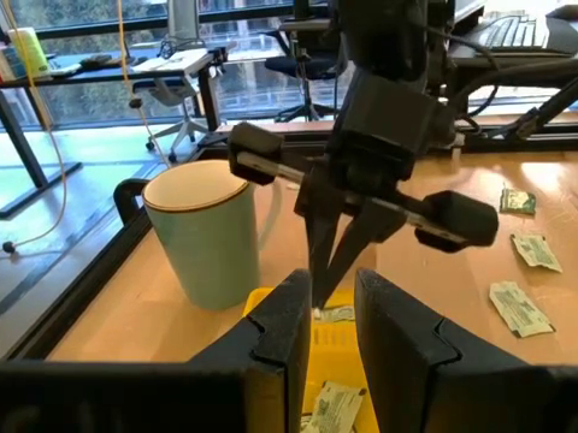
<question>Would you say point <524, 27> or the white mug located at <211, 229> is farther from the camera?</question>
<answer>Point <524, 27> is farther.</answer>
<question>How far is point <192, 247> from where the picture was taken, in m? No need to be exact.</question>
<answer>I'd say 0.33 m.</answer>
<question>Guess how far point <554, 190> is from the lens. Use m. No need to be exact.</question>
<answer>It's 0.49 m away.</answer>
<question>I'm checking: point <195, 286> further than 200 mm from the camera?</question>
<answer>Yes.</answer>
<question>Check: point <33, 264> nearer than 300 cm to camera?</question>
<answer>Yes.</answer>
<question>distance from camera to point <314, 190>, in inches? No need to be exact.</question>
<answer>About 10 in from the camera.</answer>
